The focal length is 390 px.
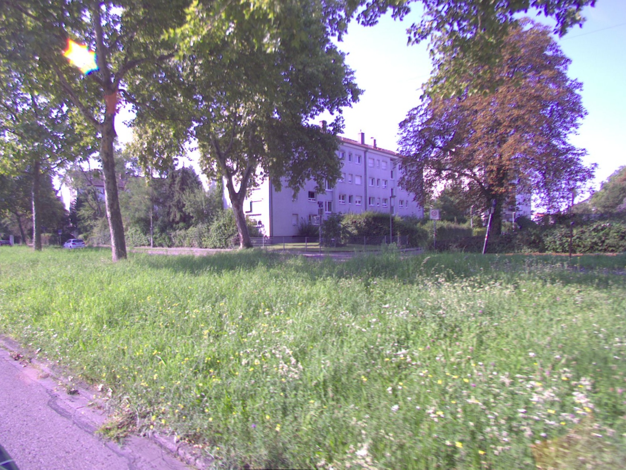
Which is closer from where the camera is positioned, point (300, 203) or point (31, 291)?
point (31, 291)

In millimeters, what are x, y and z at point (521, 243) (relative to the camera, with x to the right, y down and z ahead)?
(11588, 484, 22819)

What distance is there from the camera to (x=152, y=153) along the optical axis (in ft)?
104

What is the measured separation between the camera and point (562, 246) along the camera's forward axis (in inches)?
849

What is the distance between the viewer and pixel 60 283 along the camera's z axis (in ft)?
23.3

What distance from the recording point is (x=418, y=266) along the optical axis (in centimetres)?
833

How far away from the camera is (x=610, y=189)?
5611cm

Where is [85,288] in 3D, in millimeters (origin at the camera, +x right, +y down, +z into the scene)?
(-4235, 959, 6973)

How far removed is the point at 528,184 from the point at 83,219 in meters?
71.0

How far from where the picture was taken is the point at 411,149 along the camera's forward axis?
24.6 metres

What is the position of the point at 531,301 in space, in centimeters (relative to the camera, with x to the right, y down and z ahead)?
(283, 84, 532)

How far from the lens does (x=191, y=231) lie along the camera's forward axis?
42.4 meters

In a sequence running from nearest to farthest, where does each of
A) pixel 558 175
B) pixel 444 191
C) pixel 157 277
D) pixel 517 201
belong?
1. pixel 157 277
2. pixel 558 175
3. pixel 517 201
4. pixel 444 191

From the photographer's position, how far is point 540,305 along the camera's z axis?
15.7ft

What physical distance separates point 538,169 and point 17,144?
27195mm

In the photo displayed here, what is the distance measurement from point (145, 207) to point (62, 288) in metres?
41.1

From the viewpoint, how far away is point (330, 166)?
102 feet

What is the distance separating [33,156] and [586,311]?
73.1 ft

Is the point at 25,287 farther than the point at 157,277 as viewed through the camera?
Yes

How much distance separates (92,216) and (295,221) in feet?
125

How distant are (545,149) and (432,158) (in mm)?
5957

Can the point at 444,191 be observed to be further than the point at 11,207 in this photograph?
No

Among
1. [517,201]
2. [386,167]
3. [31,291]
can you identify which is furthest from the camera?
[386,167]
